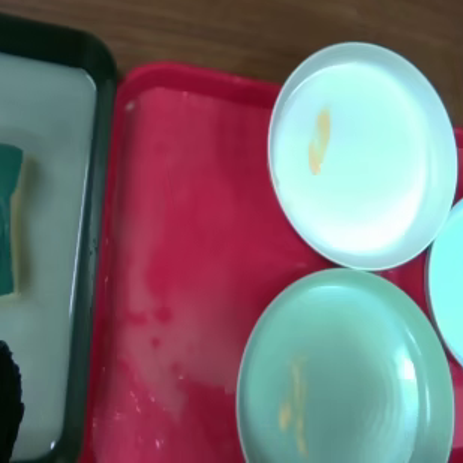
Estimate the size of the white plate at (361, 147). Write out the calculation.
True size ≈ 18.2 cm
Opposite edges: (362, 44), (362, 268)
Apparent size = 268 − 44 = 224 px
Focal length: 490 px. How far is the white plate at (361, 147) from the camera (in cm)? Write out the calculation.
Depth = focal length × true size / apparent size = 490 × 18.2 / 224 = 39.8 cm
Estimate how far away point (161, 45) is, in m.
0.375
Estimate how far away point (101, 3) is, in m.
0.362
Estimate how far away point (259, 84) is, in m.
0.383
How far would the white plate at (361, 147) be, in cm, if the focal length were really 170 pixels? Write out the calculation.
Depth = focal length × true size / apparent size = 170 × 18.2 / 224 = 13.8 cm
